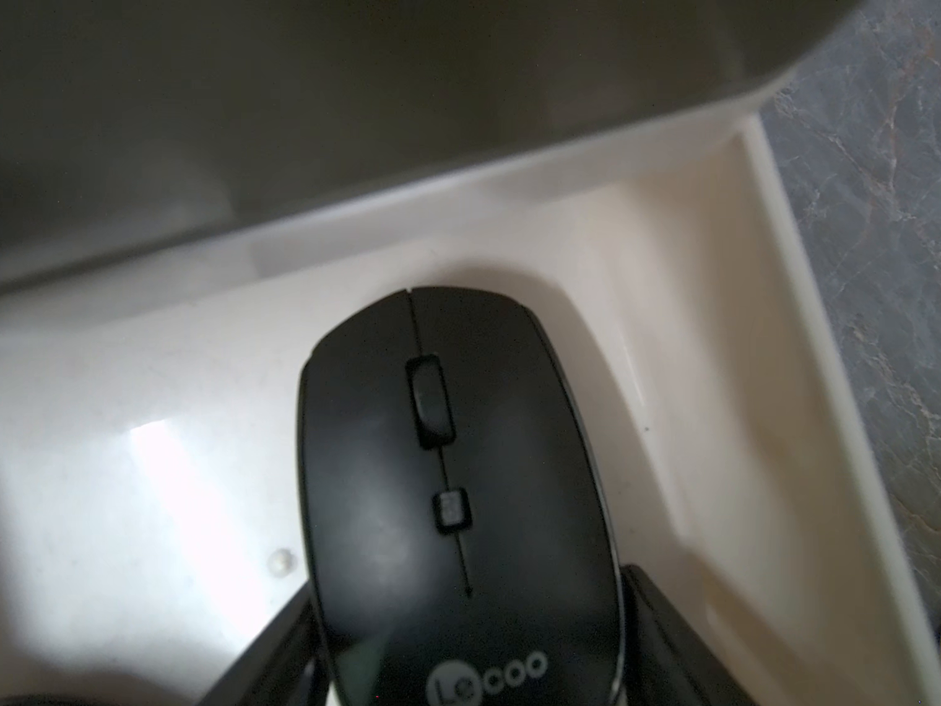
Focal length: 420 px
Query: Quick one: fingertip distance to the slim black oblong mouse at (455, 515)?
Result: About 3.0 cm.
